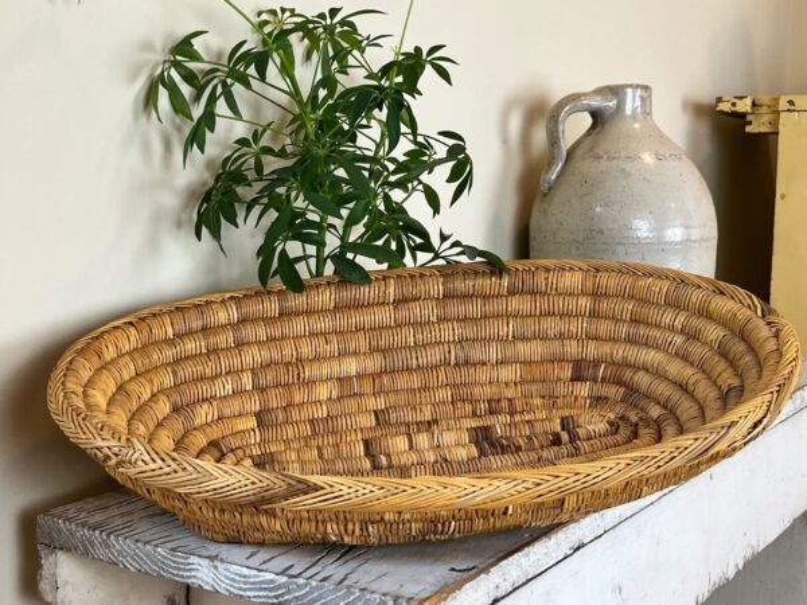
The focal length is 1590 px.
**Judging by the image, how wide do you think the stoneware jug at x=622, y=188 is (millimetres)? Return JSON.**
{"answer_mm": 183}

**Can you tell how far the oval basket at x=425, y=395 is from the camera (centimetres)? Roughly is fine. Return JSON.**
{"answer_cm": 135}

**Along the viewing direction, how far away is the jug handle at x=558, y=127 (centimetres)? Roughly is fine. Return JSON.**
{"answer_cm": 162}

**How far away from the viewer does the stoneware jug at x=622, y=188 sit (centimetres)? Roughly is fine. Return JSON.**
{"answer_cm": 158}

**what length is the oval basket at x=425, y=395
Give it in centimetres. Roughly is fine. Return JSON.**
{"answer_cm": 60}

